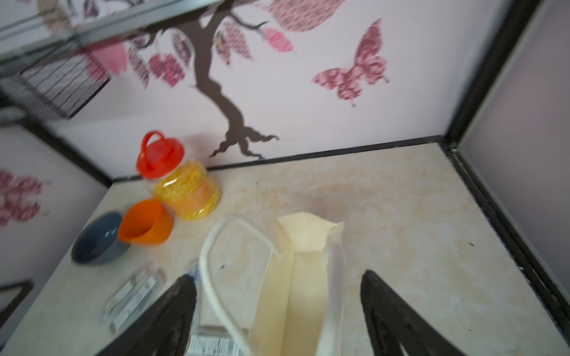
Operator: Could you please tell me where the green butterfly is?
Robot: The butterfly is pink, not green; it's on the back wall.
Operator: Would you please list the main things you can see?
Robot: A lidded jar, an orange bowl, a dark bowl, a wire rack, cream-coloured curved pieces, small pale items, black gripper fingers, and a wall with tree and butterfly decorations.
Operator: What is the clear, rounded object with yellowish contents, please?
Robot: A jar or similar container
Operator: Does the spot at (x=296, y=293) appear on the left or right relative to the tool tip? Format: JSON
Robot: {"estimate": "right"}
